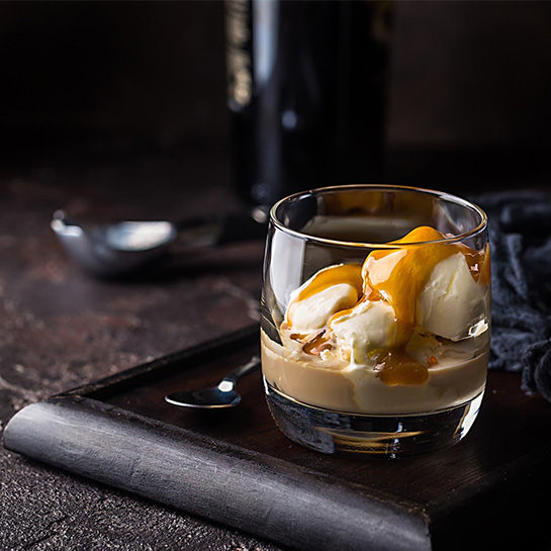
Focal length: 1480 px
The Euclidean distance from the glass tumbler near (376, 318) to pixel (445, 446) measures 66 millimetres.
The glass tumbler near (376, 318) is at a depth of 520 millimetres.
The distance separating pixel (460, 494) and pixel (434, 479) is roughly 15 millimetres.
